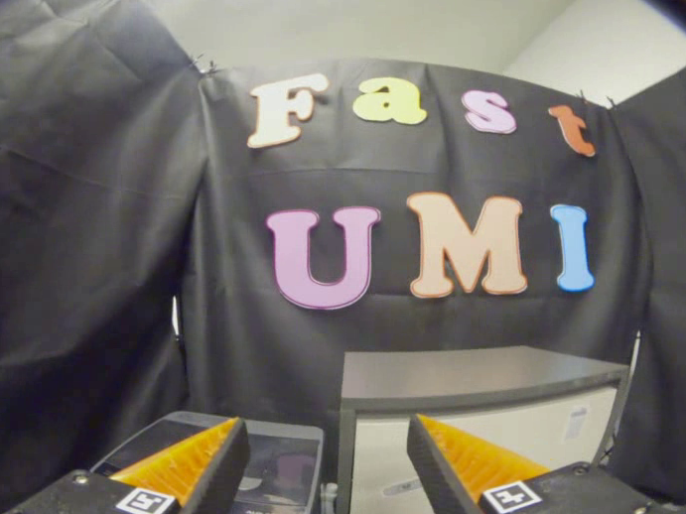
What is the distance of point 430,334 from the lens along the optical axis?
75.5cm

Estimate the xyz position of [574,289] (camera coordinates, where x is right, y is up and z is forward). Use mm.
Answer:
(653, -83, 747)

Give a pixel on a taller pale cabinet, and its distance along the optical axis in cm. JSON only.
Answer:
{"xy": [387, 507], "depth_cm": 24.9}

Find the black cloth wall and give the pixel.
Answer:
(20, 268)

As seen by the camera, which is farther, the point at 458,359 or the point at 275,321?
the point at 275,321

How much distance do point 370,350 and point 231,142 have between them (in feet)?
2.584

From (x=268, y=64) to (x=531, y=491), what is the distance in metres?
1.357

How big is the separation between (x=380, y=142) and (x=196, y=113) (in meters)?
0.579

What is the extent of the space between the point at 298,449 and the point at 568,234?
3.026ft

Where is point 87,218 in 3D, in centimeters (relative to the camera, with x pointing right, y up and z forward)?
(-48.1, 10.1, 47.6)

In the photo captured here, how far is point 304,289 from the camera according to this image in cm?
81.2

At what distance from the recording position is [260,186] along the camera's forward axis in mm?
869

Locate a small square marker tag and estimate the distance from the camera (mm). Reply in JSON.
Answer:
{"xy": [146, 502], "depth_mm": 50}

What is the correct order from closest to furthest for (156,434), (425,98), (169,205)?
(156,434)
(169,205)
(425,98)

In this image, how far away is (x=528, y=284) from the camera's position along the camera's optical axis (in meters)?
0.756

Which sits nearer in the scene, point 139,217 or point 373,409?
point 373,409

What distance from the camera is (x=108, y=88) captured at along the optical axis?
1.603 ft

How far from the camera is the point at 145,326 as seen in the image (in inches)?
24.81

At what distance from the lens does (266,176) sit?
86.9 centimetres

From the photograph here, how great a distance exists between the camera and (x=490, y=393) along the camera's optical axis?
0.865 feet
